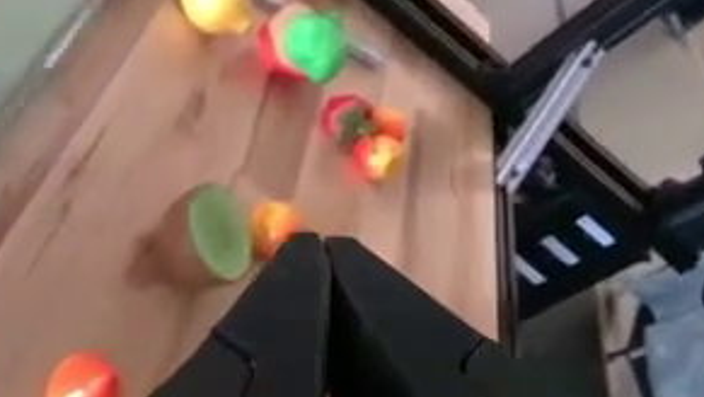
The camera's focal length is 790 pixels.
What's the distance to pixel 180,127 from the camera position?
A) 136 mm B) 454 mm C) 829 mm D) 248 mm
Answer: B)
What's the distance to pixel 119,54 from the camera position?
A) 251 mm B) 449 mm
Answer: B)
What's the distance to pixel 260,88 from the camera position?
A) 340 mm B) 531 mm C) 829 mm D) 1295 mm
Answer: B)
What's the distance to pixel 339,282 from the camera position?
A) 62 mm B) 43 mm C) 90 mm D) 130 mm
Answer: C)
What's the distance to pixel 32,59 from the camera position?
A) 35 mm B) 61 mm C) 187 mm D) 107 mm
Answer: C)
